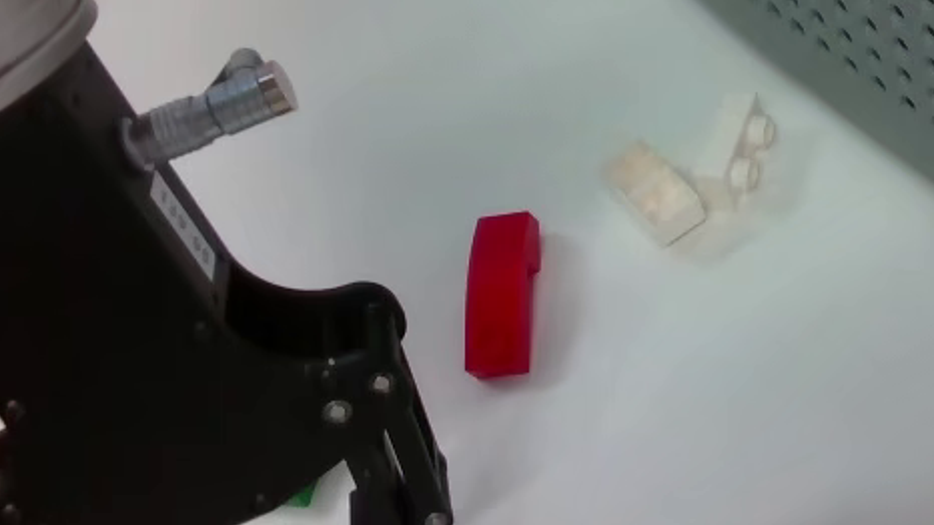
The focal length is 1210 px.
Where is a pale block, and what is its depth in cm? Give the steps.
Location: (656, 193)
Edges: (633, 213), (680, 171)
Apparent size = sqrt((680 - 633)^2 + (213 - 171)^2) = 63 px
Real size ≈ 1.7 cm
Depth = focal length * real size / apparent size = 1210 * 1.7 / 63 = 32.7 cm
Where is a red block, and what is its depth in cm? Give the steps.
Location: (502, 295)
Edges: (495, 378), (508, 213)
Apparent size = sqrt((508 - 495)^2 + (378 - 213)^2) = 166 px
Real size ≈ 4.7 cm
Depth = focal length * real size / apparent size = 1210 * 4.7 / 166 = 34.3 cm
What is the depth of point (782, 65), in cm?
34.5
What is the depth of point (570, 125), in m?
0.371
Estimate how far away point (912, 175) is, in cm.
32.4
